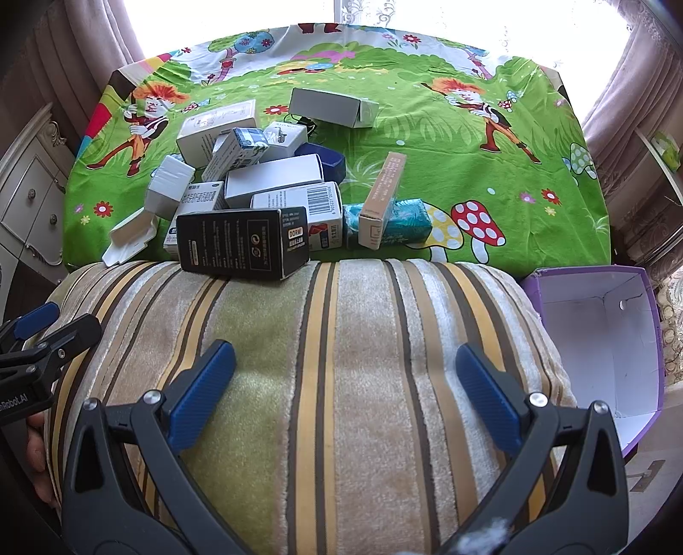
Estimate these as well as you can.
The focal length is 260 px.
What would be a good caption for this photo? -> A robot gripper faces a jumble of small packages beside a curtained window.
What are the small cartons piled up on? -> They are piled on a bright green cloth printed with cartoon characters and mushrooms.
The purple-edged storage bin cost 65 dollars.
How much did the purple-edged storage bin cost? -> The purple-edged storage bin cost 65 dollars.
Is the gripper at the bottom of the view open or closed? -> The gripper is open, with its two blue-padded fingers spread well apart.
Does point (557,264) or the tan slim carton at (381,194) sit farther from the camera? -> Point (557,264), I'd say.
